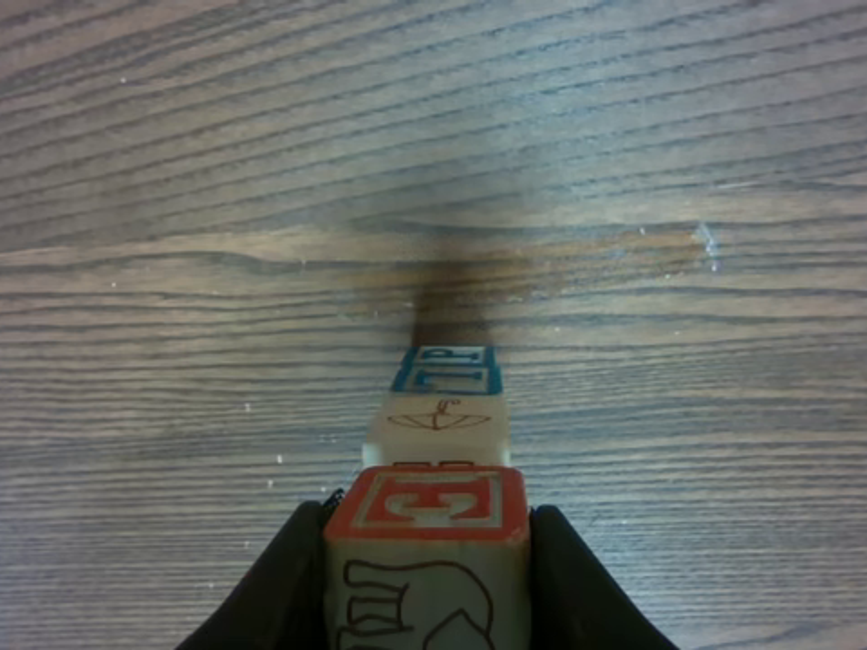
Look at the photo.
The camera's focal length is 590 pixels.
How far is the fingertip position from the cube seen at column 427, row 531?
around 0.016 meters
